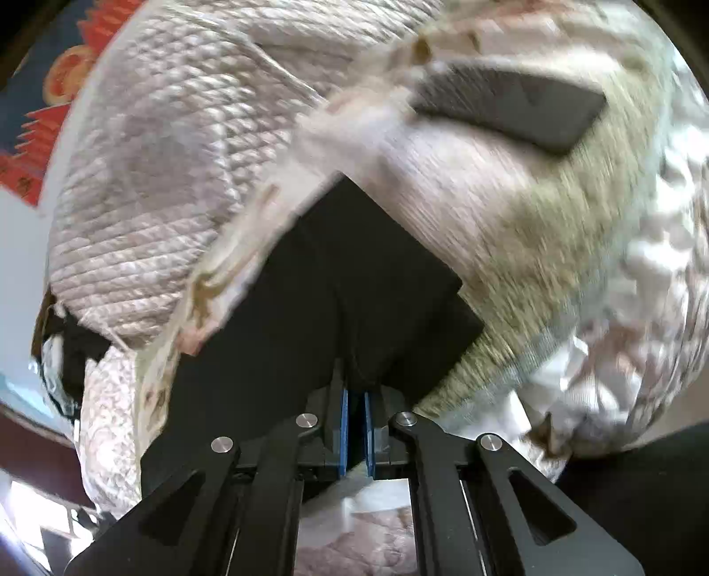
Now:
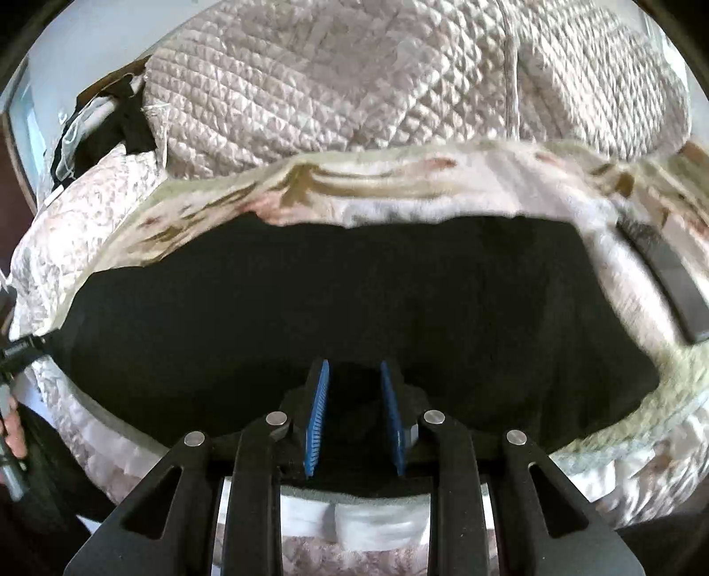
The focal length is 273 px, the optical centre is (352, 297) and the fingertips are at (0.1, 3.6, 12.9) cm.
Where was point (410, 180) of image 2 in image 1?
[253, 235]
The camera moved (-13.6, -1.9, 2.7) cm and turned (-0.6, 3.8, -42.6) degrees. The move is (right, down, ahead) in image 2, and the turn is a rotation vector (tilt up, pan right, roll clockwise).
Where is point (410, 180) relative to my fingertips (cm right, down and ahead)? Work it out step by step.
Match in image 1: (253, 235)
Lens distortion: too large to triangulate
Depth by eye: about 31.1 cm
Right of the camera: about 7.2 cm
Down from the camera: about -14.4 cm
Offset = (right, down, depth) - fingertips = (7.2, -14.4, 31.1) - (0.1, 3.6, 12.9) = (7.1, -18.0, 18.2) cm
Between the fingers? no
